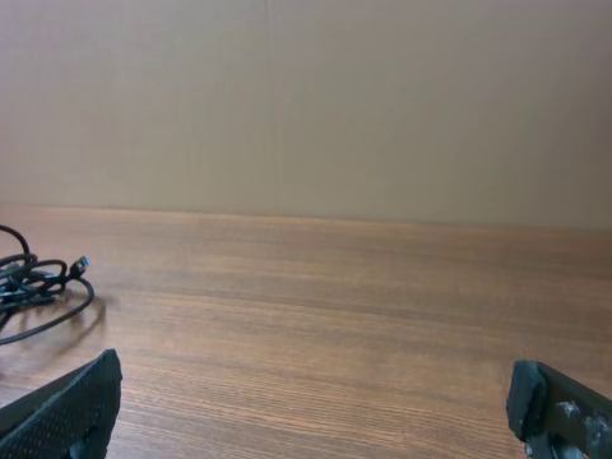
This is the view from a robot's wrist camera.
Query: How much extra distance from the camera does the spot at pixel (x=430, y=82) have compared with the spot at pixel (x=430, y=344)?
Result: 6.4 inches.
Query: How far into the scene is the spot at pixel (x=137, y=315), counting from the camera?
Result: 17.4 inches.
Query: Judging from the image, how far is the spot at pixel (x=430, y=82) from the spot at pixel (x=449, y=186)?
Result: 5.9 inches.
